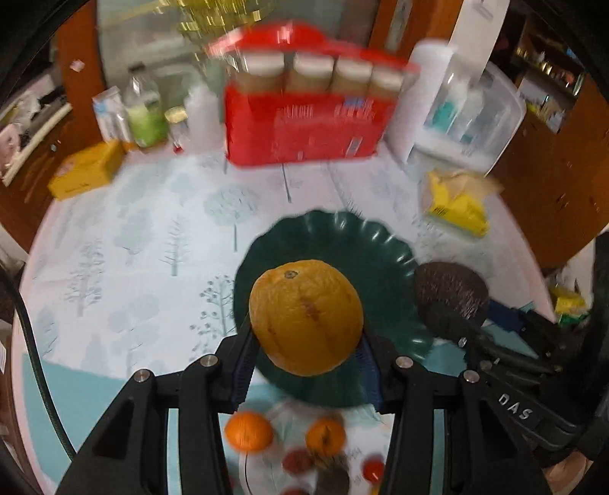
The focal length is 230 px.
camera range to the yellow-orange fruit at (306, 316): 8 centimetres
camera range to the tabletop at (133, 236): 27 centimetres
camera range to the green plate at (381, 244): 30 centimetres
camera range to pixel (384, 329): 25 centimetres
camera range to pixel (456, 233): 35 centimetres
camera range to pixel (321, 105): 28 centimetres
